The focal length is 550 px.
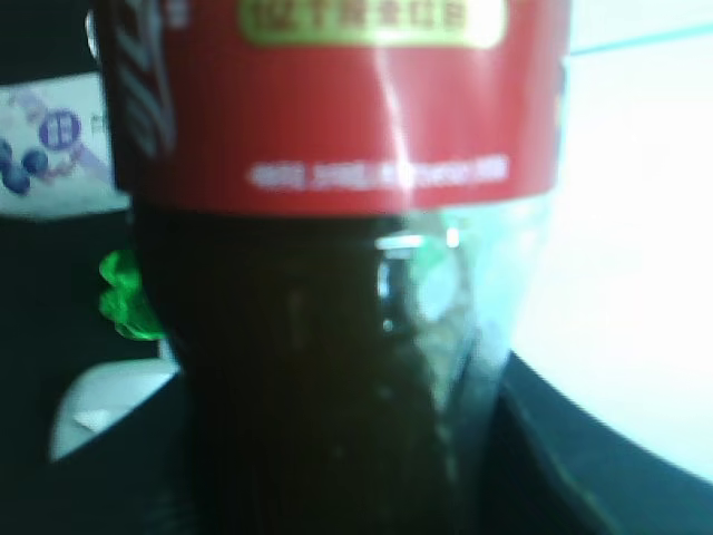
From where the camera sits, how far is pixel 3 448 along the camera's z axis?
0.297 m

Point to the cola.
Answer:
(335, 334)
